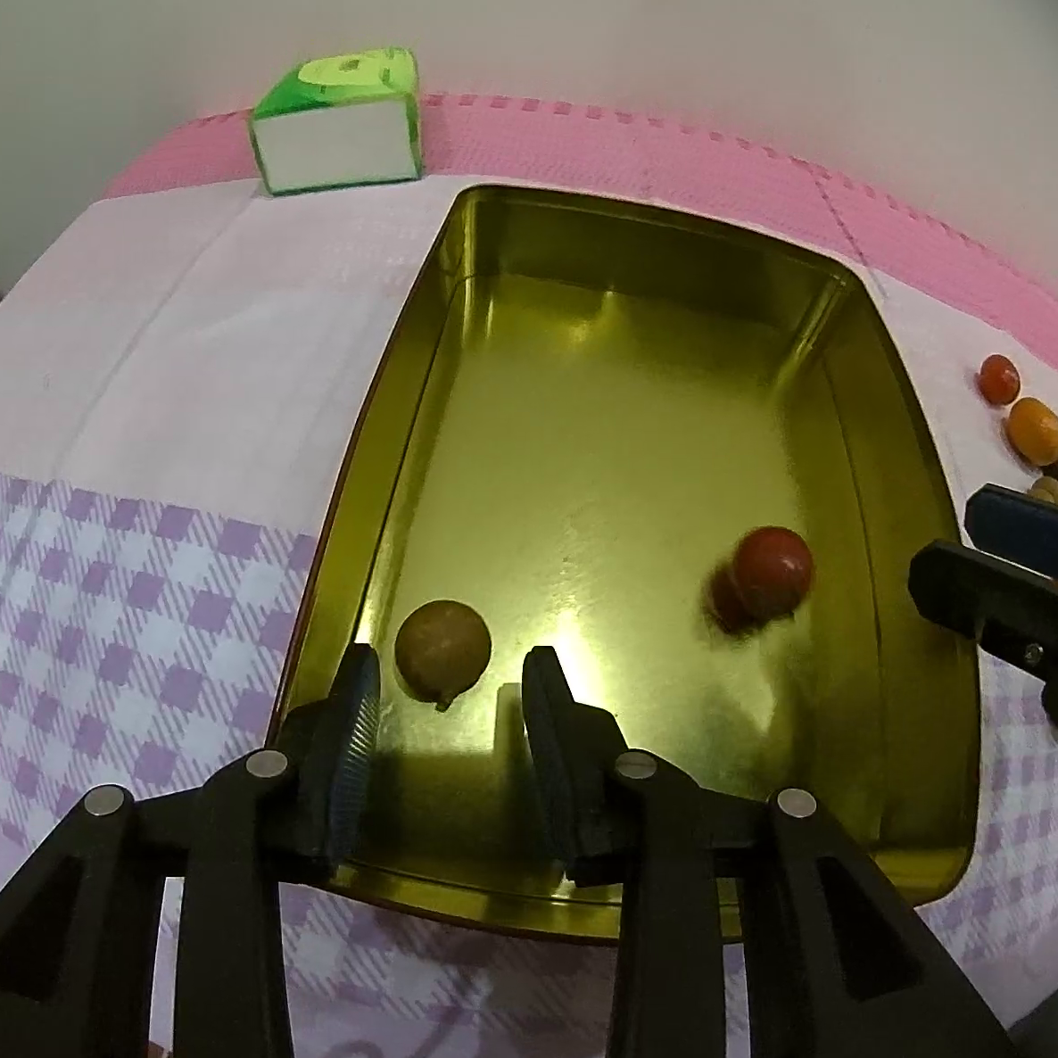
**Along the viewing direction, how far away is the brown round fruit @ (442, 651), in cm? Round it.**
approx. 13 cm

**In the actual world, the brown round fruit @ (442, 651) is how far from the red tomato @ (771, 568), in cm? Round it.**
approx. 9 cm

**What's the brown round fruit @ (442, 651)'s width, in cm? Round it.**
approx. 3 cm

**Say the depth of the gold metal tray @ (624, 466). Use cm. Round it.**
approx. 18 cm

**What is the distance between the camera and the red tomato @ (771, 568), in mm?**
approx. 134 mm

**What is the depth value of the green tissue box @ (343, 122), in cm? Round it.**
approx. 25 cm

